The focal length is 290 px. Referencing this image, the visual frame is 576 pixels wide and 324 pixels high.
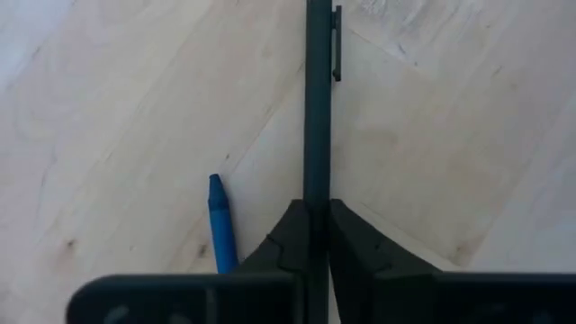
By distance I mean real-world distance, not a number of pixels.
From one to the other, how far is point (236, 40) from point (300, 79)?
0.026 m

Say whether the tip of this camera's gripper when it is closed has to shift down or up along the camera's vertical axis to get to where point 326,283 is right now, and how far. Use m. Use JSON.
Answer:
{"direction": "down", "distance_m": 0.021}

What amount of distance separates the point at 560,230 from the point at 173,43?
0.149m

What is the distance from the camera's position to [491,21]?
10.3 centimetres

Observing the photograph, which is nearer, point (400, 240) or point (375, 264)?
point (375, 264)

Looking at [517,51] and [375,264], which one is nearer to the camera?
[375,264]

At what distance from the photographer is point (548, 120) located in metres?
0.101

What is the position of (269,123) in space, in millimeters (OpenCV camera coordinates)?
(-7, -14, 101)

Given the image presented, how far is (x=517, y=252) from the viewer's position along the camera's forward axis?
0.099 metres

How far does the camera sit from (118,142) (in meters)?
0.101

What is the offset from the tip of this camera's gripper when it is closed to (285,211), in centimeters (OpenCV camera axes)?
(-1.2, -0.4, -1.5)

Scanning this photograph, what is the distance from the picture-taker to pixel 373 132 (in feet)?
0.331

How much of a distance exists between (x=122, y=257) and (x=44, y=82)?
68 mm

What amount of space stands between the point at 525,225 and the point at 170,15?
144mm

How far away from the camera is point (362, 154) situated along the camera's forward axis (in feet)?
0.333

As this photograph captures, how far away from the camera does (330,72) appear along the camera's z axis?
0.340 ft

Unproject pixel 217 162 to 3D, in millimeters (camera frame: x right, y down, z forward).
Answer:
(-25, -1, 101)

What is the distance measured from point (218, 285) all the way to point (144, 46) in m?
0.098

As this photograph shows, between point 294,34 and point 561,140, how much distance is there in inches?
3.94

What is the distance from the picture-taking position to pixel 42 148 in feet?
0.331

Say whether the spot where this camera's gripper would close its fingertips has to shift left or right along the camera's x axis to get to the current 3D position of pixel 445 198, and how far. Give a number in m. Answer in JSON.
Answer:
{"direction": "right", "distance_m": 0.043}

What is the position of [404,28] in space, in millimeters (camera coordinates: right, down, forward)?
(41, -49, 103)

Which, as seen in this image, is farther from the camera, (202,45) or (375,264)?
(202,45)

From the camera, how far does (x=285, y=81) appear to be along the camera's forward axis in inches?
4.01

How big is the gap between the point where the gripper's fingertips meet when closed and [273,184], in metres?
0.022
